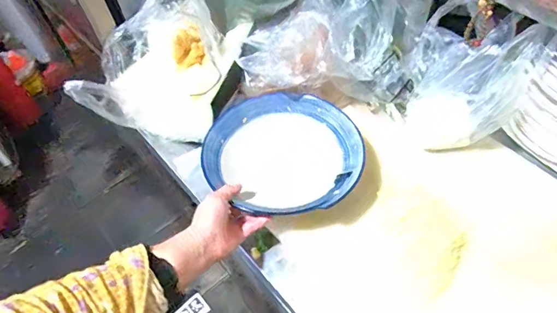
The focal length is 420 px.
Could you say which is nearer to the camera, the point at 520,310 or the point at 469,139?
the point at 520,310

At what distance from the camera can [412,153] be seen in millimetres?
713

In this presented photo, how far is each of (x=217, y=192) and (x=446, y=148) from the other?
0.38 m

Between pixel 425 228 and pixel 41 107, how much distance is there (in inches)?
58.50

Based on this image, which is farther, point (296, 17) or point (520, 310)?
point (296, 17)

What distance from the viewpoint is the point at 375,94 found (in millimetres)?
748

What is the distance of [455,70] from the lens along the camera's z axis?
2.252 feet

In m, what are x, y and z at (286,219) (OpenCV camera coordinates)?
(0.012, 0.099, 0.661)

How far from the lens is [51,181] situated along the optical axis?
1655 mm

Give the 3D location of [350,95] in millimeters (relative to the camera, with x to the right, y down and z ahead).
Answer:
(129, -109, 757)

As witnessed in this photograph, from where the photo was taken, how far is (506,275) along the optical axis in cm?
62.5

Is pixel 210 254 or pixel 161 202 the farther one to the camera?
pixel 161 202

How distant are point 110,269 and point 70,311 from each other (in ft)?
0.21

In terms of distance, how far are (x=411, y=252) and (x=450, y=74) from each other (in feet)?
0.99

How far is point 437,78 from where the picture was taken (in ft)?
2.37

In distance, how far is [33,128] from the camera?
1.59m

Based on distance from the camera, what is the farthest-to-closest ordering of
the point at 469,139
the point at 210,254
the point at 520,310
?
the point at 469,139, the point at 520,310, the point at 210,254

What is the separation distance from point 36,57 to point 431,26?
1.75 m

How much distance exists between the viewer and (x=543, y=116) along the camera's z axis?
0.68 m

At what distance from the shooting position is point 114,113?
649 millimetres

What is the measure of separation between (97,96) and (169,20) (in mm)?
184

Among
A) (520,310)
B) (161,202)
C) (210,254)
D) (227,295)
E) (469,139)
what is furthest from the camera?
(161,202)

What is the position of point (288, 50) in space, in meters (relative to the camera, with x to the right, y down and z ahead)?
(0.017, -0.180, 0.715)
